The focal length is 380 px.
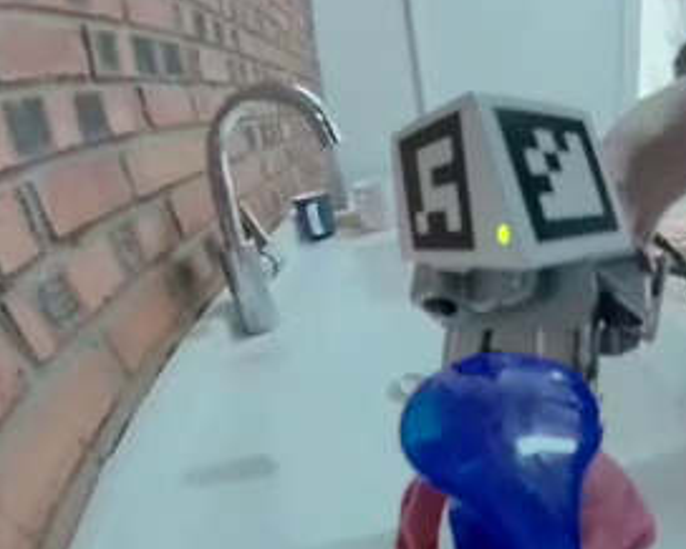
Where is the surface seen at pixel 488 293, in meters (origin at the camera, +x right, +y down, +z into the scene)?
(0.059, 0.006, 0.153)

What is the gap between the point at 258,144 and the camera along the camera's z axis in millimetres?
813

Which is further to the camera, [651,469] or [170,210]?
[170,210]

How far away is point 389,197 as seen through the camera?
80.6 centimetres

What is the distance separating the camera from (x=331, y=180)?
59.77 inches

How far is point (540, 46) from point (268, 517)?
1919 mm

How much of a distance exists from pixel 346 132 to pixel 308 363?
1.47 m

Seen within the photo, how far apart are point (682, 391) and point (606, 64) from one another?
1.86 meters

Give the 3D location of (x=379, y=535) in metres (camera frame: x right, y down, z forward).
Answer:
(0.012, 0.161, 0.208)

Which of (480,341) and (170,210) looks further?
(170,210)

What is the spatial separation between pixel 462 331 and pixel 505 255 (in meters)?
0.07

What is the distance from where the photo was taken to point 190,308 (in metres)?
0.47

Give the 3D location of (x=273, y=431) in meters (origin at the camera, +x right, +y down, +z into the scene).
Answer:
(-0.065, 0.128, 0.321)

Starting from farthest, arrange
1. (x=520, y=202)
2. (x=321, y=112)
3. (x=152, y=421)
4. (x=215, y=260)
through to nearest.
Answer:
(x=215, y=260) > (x=321, y=112) > (x=152, y=421) > (x=520, y=202)

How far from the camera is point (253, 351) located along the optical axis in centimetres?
44.7

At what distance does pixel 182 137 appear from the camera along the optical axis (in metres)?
0.53

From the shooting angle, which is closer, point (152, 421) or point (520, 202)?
point (520, 202)

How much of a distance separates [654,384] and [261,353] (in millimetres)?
406

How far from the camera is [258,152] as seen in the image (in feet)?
2.66

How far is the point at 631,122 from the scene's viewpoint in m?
0.17

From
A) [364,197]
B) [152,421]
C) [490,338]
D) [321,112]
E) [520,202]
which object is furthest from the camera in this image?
[364,197]

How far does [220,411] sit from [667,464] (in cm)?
38.3

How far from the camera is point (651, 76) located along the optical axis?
1.45 m
